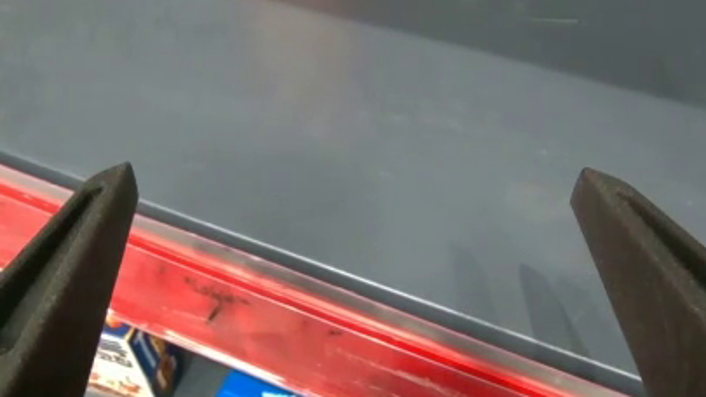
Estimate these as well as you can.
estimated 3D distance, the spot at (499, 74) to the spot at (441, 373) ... 13 centimetres
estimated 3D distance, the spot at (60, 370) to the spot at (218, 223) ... 10 centimetres
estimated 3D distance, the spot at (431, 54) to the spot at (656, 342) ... 17 centimetres
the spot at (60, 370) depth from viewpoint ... 8 centimetres
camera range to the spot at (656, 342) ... 10 centimetres
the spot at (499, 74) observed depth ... 24 centimetres
